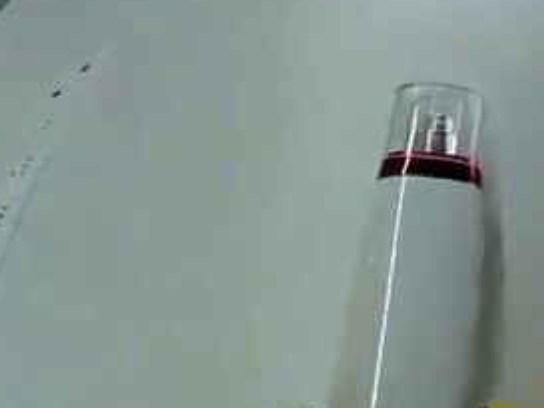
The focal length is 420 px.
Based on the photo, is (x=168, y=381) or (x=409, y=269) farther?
(x=168, y=381)

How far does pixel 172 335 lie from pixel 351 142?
4.77 inches

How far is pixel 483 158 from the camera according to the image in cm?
17.1

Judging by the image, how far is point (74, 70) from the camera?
1.137ft

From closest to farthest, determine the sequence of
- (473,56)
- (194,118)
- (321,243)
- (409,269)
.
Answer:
(409,269) < (321,243) < (473,56) < (194,118)

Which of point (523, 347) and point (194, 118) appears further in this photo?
point (194, 118)

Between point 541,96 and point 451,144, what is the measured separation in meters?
0.087

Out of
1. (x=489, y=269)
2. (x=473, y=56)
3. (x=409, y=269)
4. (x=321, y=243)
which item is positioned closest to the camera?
(x=409, y=269)

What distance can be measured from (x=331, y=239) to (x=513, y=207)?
0.256ft

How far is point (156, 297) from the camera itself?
0.186 metres

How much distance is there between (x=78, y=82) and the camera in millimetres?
328

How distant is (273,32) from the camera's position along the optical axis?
0.893ft

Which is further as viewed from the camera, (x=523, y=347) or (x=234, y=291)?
(x=234, y=291)

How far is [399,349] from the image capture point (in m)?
0.110

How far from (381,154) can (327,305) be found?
0.248ft

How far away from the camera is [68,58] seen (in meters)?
0.368

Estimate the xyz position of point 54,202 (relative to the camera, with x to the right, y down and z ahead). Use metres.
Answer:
(-0.144, -0.002, 0.250)

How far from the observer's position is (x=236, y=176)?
20.9 cm

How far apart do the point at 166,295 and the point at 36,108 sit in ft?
0.848

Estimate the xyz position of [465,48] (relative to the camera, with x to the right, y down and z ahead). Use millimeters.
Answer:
(107, -93, 214)

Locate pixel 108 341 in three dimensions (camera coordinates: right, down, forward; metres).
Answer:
(-0.081, 0.062, 0.182)

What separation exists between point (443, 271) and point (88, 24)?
442mm

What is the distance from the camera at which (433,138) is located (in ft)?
0.479
